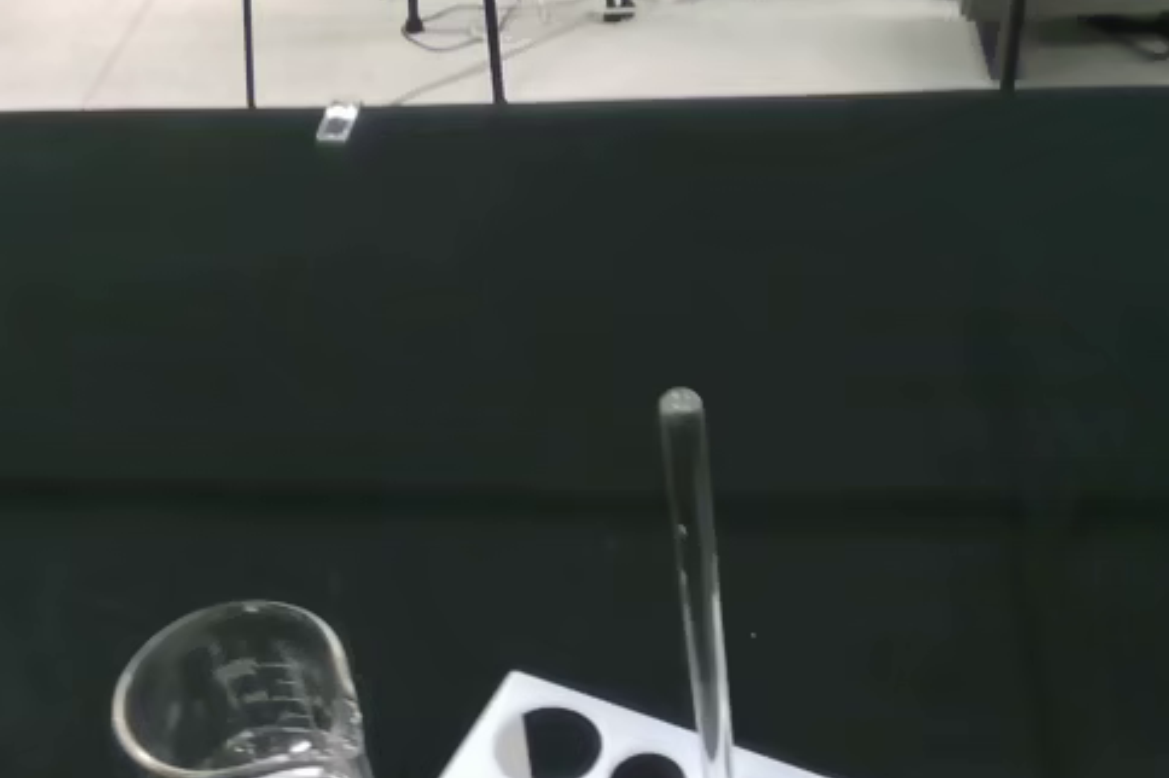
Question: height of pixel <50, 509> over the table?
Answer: 0 mm.

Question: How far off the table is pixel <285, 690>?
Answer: 58 mm.

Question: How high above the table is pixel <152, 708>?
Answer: 83 mm.

